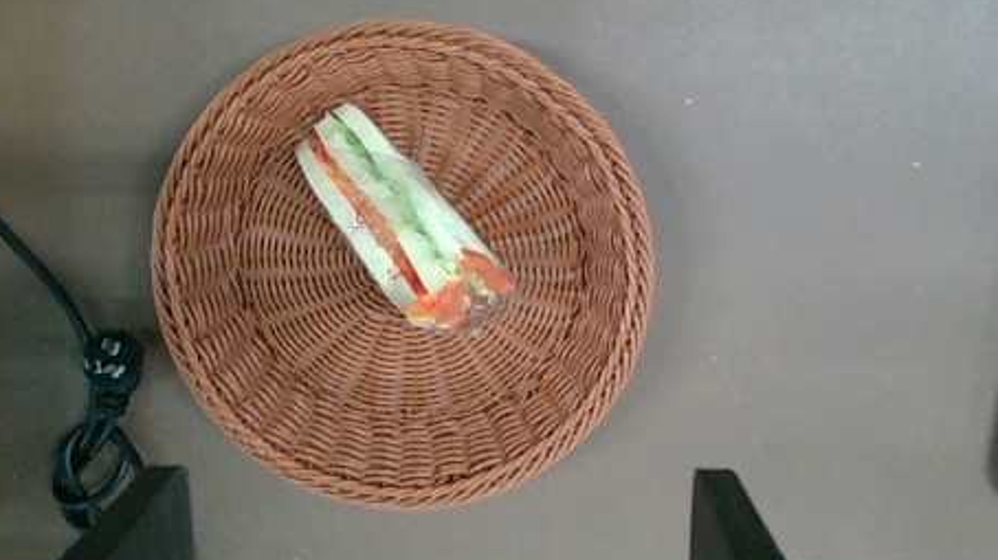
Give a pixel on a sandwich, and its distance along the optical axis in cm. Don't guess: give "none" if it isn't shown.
(401, 220), 44 cm

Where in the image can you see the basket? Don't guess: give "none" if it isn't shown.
(275, 352)

